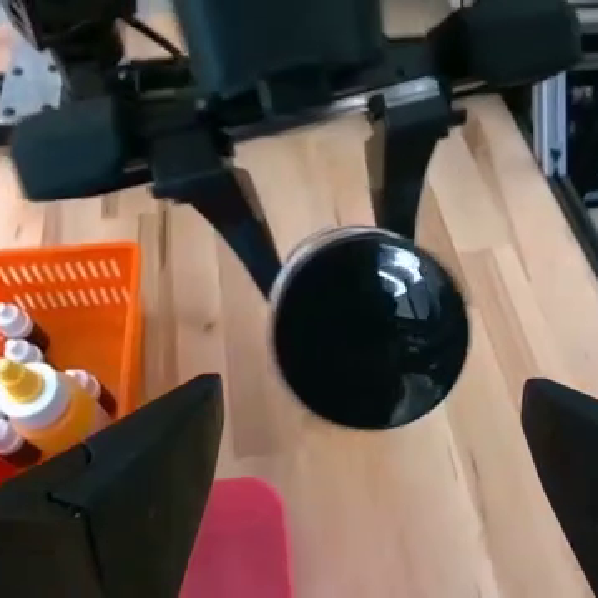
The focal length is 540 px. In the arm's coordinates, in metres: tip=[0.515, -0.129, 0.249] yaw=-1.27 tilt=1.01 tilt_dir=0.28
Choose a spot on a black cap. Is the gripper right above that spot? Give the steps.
Black cap: at (372, 333)
Spot straight below the gripper: (370, 417)
Gap right in the picture ≈ 0.000 m
Gap up in the picture ≈ 0.015 m
Picture right, in the arm's axes = (cos(yaw), sin(yaw)) = (cos(-1.27), sin(-1.27)) = (0.296, -0.955)
Picture up, in the arm's axes = (-sin(yaw), cos(yaw)) = (0.955, 0.296)
Move = gap right * picture right + gap up * picture up = 0.000 * (0.296, -0.955) + 0.015 * (0.955, 0.296) = (0.014, 0.004) m
Target = tip + move = (0.515, -0.129) + (0.014, 0.004) = (0.529, -0.125) m
Length of the move = sqrt(0.014^2 + 0.004^2) = 0.015 m
Lined up (within 0.02 m)? 0.015 < 0.02, so yes
